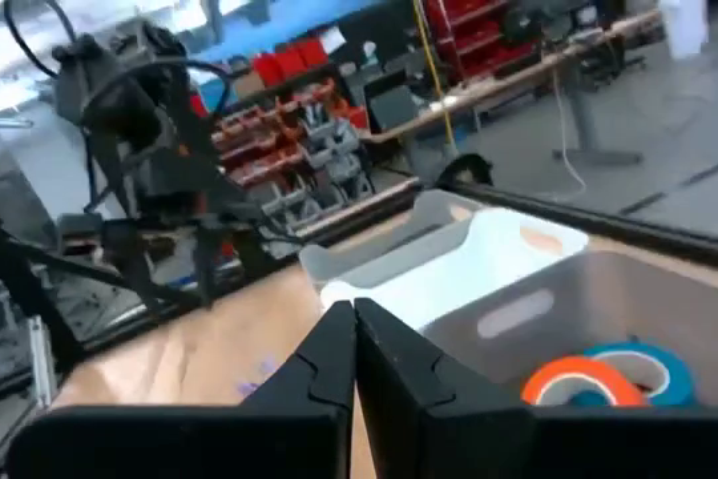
Q: Estimate the gripper-frame move that brings the fingertips to the orange tape roll @ <575, 374>.
A: 13.9 cm to the right, 9.8 cm down and 10.1 cm forward in the gripper frame.
Q: fingers to the blue tape roll @ <650, 366> how far
A: 24.5 cm away.
